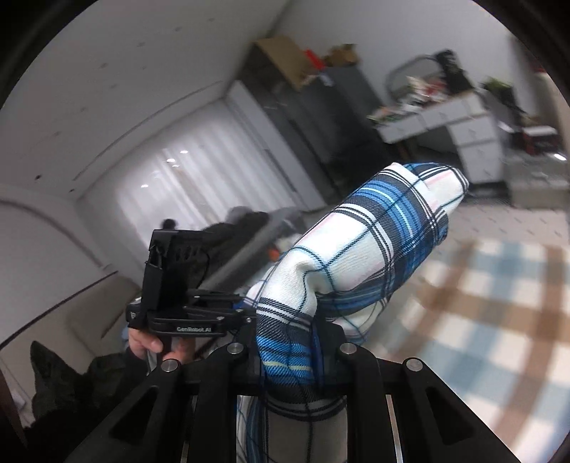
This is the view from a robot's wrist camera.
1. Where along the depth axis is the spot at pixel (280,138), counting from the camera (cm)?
around 251.7 cm
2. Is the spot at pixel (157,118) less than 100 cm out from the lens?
no
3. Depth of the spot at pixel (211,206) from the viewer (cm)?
around 267.9 cm
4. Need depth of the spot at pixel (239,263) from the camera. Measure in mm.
around 1407 mm
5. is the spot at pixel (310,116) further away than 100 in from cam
no
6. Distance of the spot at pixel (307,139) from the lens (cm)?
around 221.8 cm
